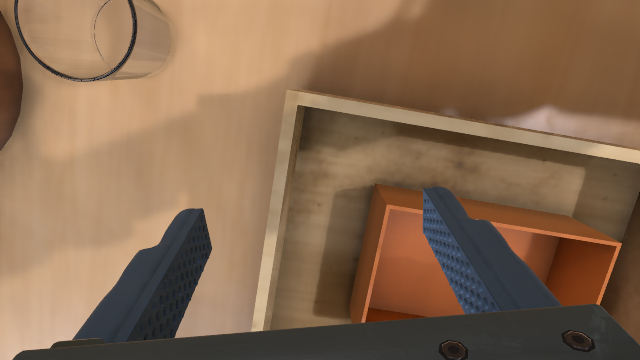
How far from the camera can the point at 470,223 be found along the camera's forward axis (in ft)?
0.419

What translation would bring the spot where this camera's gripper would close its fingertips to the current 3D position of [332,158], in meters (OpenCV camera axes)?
(0.014, -0.036, 0.206)

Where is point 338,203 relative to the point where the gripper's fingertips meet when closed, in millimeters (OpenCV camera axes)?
(20, 6, 216)

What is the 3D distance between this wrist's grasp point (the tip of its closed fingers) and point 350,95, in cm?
22.3

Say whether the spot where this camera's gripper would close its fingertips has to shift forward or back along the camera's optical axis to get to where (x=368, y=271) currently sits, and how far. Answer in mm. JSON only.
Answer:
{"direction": "forward", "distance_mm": 172}

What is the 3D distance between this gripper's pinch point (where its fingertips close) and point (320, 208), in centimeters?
21.7

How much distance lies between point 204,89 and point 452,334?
33.8 centimetres

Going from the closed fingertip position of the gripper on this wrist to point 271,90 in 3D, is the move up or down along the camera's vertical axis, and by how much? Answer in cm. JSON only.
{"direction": "up", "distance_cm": 9.8}

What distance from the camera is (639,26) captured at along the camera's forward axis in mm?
350

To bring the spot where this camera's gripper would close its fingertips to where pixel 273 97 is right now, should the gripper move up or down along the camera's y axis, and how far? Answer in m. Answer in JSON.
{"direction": "up", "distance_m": 0.092}

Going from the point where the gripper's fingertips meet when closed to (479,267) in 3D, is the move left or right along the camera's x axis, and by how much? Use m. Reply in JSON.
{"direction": "right", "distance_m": 0.046}

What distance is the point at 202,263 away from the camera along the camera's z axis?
0.502ft

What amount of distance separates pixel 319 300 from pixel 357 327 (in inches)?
13.48

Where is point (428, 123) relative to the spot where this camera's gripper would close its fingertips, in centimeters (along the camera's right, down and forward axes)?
(6.2, -4.8, 5.7)

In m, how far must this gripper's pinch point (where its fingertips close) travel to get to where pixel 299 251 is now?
0.234

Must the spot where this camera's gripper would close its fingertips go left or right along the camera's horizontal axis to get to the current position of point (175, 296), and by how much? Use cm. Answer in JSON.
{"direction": "left", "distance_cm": 4.3}

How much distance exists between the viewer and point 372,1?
13.59 inches

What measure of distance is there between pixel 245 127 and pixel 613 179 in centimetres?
35.0

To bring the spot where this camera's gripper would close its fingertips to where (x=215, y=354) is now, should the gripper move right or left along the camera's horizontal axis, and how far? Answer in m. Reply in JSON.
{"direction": "left", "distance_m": 0.016}

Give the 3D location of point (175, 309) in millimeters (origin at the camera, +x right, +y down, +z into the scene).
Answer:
(-45, 41, 124)
